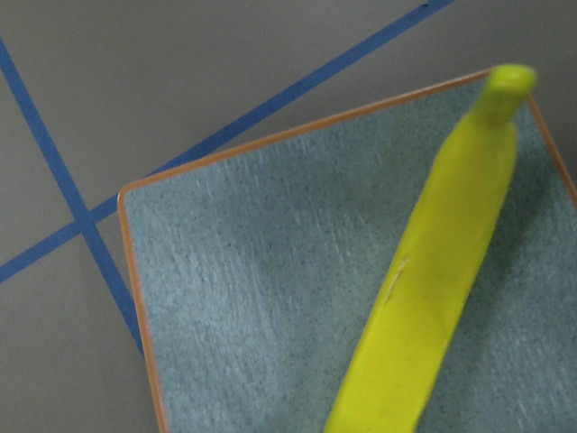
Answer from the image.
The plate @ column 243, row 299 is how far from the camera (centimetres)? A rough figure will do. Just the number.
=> 20
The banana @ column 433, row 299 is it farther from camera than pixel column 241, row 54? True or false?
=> false
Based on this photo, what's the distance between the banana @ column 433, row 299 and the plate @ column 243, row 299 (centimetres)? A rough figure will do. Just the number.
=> 9
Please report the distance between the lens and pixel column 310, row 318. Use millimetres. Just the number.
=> 200
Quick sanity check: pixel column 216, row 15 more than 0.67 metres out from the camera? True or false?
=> false
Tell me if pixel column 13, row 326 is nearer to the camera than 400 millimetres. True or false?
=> true
